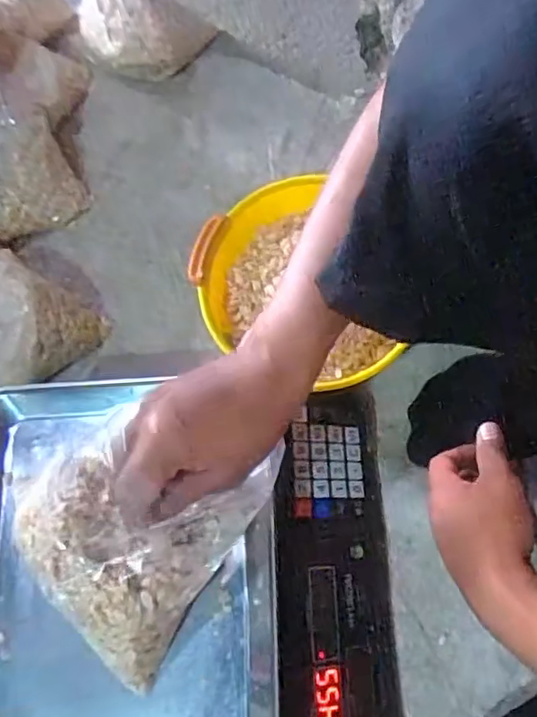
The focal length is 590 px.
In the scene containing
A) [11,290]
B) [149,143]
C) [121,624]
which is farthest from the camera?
[149,143]

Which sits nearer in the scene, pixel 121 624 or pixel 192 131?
pixel 121 624

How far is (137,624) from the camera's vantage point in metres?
0.396

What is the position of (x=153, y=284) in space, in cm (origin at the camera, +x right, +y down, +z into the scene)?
(-11.7, -7.7, 65.8)

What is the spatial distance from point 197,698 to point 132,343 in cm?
34.7

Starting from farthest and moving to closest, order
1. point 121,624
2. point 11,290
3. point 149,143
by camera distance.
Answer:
point 149,143, point 11,290, point 121,624

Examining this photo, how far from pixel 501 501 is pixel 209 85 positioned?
0.602m

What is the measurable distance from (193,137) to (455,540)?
21.94 inches

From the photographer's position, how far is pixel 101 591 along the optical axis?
0.388 m

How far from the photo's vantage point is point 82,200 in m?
0.700

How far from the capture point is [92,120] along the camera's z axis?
734mm

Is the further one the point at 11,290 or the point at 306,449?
the point at 11,290

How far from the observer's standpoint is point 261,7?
78.3 cm

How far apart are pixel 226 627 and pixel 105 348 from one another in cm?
32.0

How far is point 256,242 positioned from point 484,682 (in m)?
0.458

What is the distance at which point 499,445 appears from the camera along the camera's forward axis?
0.443 m

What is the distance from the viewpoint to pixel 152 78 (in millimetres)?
741

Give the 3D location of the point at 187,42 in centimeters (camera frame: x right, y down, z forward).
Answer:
(-9.1, -38.4, 75.2)

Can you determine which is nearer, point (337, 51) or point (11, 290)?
point (11, 290)

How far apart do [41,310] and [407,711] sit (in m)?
0.496

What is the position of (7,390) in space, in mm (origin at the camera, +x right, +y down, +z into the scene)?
(-207, 28, 511)

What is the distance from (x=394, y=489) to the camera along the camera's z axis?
534mm

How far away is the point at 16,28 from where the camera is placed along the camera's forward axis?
2.366 ft
